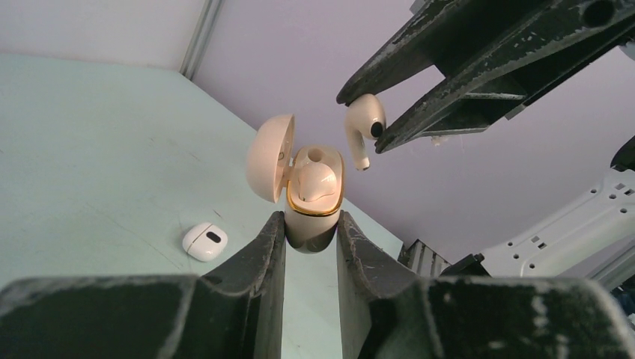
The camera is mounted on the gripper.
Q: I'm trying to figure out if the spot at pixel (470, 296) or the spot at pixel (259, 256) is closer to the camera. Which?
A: the spot at pixel (470, 296)
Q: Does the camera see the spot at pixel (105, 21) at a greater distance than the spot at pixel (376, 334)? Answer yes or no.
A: yes
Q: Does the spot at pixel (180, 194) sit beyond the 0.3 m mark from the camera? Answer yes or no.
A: yes
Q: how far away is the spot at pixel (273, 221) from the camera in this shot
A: 0.128 m
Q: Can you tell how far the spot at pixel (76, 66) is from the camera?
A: 0.581 m
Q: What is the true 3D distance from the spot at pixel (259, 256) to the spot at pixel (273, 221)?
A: 0.037 m
